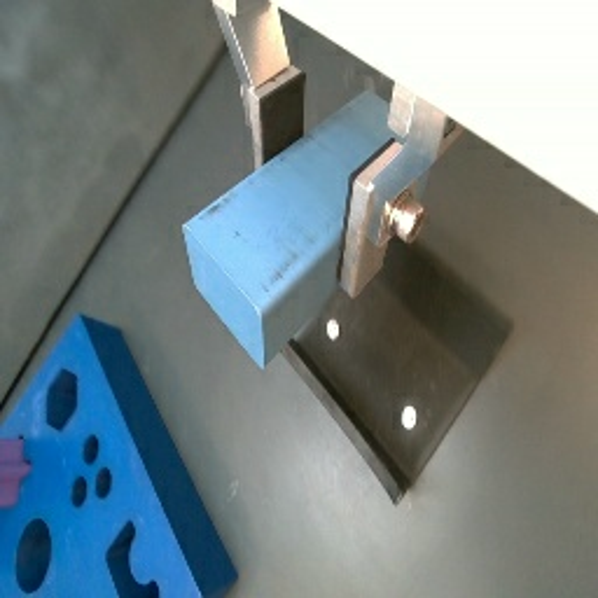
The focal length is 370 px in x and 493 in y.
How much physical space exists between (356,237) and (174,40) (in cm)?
37.1

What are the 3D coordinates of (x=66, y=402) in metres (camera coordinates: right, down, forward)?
(-0.221, 0.075, 0.356)

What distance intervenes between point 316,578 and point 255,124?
24.3 centimetres

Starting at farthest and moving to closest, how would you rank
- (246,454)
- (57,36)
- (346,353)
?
(57,36) > (246,454) > (346,353)

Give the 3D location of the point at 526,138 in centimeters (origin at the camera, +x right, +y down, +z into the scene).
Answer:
(4.2, -2.2, 6.4)

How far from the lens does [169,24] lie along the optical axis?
1.287 feet

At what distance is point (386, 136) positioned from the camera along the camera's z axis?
0.163m

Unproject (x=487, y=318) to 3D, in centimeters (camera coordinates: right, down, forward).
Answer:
(12.8, 0.8, 23.8)

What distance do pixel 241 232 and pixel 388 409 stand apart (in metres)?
0.181

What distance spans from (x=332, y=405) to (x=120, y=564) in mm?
201

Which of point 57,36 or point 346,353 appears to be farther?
point 57,36

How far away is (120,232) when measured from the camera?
0.421 meters

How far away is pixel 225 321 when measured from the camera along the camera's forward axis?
5.53 inches

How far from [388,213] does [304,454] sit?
20.8cm

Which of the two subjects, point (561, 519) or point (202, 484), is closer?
point (561, 519)

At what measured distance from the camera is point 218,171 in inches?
15.17

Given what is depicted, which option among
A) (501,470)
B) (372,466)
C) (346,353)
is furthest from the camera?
(346,353)

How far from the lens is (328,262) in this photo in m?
0.134

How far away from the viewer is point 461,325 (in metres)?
0.250

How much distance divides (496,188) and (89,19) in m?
0.407

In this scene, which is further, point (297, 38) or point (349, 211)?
point (297, 38)

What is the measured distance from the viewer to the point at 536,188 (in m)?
0.269

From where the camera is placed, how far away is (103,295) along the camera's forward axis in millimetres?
410
